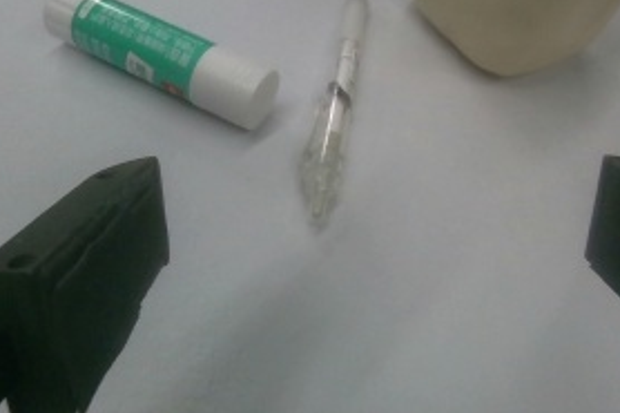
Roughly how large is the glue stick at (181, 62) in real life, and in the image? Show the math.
True span ≈ 9.8 cm
Edges: (47, 0), (270, 104)
Span in the image = √((270 - 47)² + (104 - 0)²) = 246 px
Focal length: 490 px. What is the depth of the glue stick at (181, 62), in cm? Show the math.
Depth = focal length × true span / span in the image = 490 × 9.8 / 246 = 19.5 cm
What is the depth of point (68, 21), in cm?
18.9
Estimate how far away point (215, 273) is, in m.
0.155
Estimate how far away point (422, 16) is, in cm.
26.2
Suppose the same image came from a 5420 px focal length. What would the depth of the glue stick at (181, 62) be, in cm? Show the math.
Depth = focal length × true span / span in the image = 5420 × 9.8 / 246 = 215.9 cm
